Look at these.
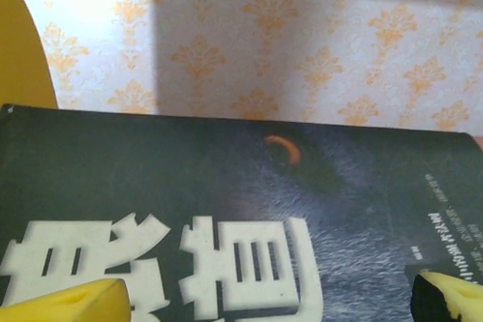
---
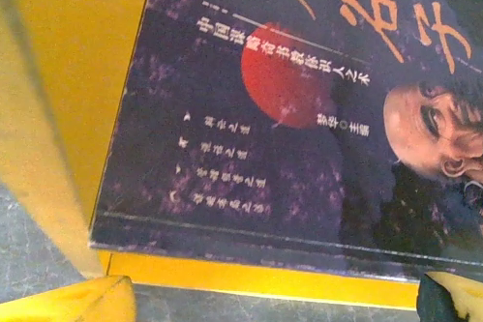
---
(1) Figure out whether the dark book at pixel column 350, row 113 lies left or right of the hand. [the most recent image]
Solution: Right.
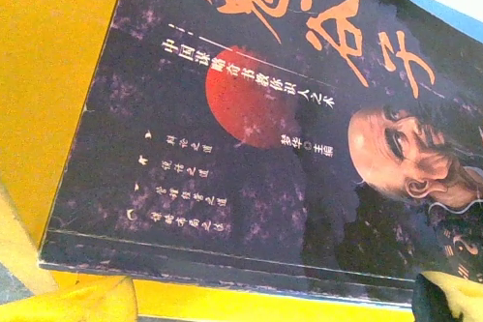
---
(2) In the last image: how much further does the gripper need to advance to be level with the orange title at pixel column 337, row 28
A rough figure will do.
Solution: 104mm.
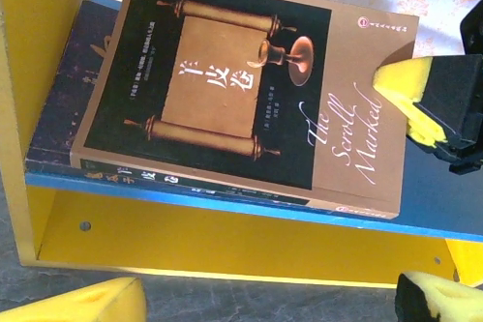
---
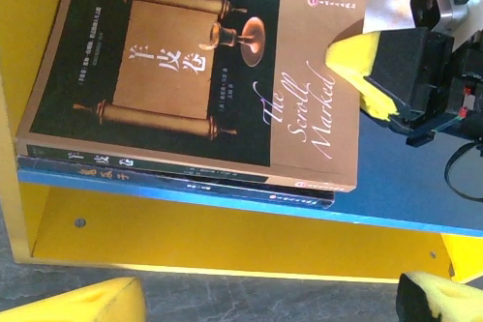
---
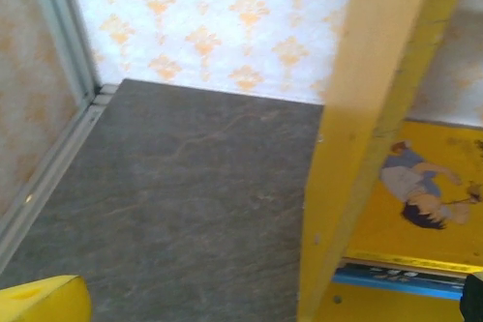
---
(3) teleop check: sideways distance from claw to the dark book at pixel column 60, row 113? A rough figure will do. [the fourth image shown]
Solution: 133mm left.
